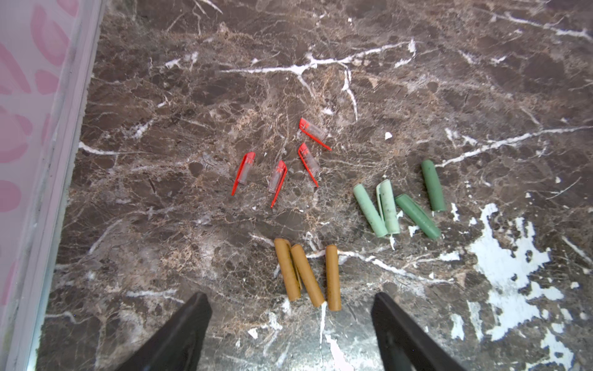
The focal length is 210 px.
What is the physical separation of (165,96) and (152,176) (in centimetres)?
9.5

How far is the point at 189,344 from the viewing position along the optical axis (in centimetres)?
7.8

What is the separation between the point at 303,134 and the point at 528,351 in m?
0.332

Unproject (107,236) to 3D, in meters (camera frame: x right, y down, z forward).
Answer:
(-0.188, 0.050, 0.216)

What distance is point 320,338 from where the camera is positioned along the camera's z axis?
8.32 inches

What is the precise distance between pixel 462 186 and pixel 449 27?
23.4 centimetres

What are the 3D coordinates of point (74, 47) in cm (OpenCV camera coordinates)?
(-32.3, -19.5, 31.3)

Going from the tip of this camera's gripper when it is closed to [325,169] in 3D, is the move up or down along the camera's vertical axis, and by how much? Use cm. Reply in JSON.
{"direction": "up", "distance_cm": 6.9}

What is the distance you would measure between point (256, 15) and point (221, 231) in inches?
11.03

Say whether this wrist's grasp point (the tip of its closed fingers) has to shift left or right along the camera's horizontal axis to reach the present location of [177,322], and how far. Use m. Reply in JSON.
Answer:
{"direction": "left", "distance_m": 0.039}

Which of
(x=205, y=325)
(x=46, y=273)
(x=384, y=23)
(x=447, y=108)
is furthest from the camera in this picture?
(x=384, y=23)

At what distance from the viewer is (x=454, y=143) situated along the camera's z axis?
27.1 centimetres

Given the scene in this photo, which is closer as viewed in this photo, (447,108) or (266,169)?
(266,169)

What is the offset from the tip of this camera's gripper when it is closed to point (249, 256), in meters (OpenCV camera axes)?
(-0.042, 0.021, 0.129)

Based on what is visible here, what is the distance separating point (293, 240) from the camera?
230mm

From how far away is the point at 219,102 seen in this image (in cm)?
25.9

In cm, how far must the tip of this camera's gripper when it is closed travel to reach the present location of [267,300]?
13.7

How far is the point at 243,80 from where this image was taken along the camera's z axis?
26.9 centimetres

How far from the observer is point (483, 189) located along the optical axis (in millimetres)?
260

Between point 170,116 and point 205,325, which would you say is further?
point 170,116

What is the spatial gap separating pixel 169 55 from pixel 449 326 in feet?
1.460

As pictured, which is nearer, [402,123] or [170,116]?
[170,116]

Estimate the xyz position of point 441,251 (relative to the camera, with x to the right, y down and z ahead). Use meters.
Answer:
(0.177, 0.071, 0.239)

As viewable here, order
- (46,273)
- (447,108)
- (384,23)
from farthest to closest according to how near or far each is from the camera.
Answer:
1. (384,23)
2. (447,108)
3. (46,273)

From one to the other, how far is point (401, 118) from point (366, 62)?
0.088 m

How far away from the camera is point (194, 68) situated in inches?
10.52

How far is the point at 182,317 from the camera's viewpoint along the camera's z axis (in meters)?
0.077
